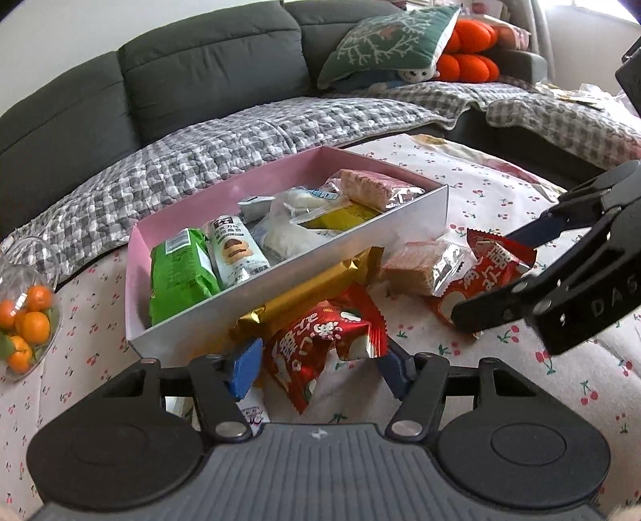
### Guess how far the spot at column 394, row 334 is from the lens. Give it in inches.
Close to 6.7 in.

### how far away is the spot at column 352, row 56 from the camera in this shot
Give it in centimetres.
Roughly 66.5 cm.

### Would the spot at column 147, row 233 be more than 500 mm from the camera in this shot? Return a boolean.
False

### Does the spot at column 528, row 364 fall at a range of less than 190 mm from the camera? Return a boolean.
True

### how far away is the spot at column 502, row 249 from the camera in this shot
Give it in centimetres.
That's 15.8 cm.

